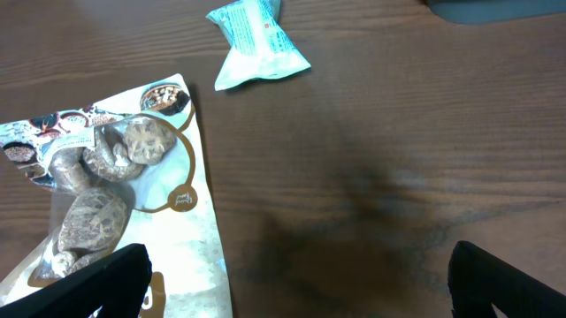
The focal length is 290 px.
is it lined up with the teal snack pack at x=263, y=56 within 0.03m or not
True or false?
Answer: False.
Give the depth of the teal snack pack at x=263, y=56 relative to the camera. Measure in m. A rough figure will do.
Answer: 0.26m.
The mushroom snack pack at x=110, y=153, left or right of the fingertips, and how much, in m? A rough figure will do.
Answer: 0.14m to the left, approximately.
Forward gap along the gripper's axis between gripper tips and the mushroom snack pack at x=110, y=153, in m? A rough figure will do.
Answer: About 0.13m along the axis.
